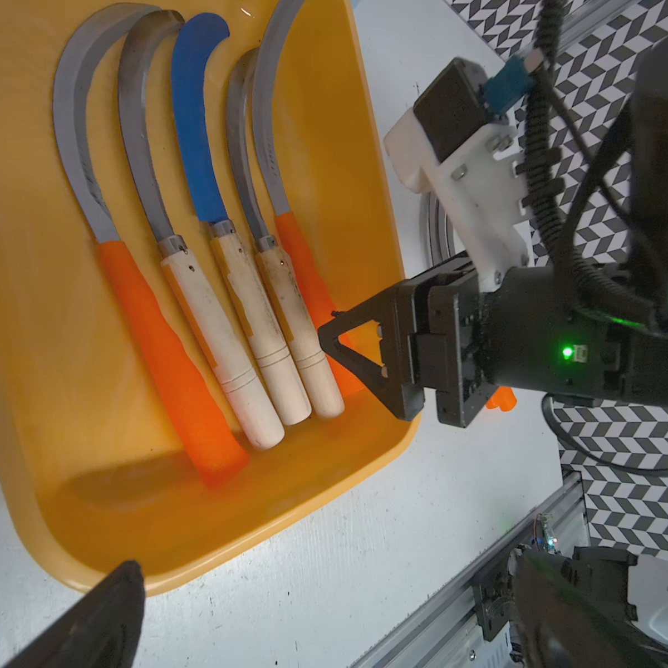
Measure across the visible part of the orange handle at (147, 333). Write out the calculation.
True size ≈ 14.9 cm
Endpoints: (97, 246), (230, 476)
Size in the image = sqrt((230 - 97)^2 + (476 - 246)^2) = 266 px
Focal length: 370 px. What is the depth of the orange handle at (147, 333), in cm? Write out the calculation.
Distance from the camera = focal length * true size / size in the image = 370 * 14.9 / 266 = 20.7 cm
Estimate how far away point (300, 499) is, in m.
0.213
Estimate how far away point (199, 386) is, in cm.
22.7
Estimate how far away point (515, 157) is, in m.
0.171
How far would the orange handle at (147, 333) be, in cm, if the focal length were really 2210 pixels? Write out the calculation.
Distance from the camera = focal length * true size / size in the image = 2210 * 14.9 / 266 = 123.8 cm
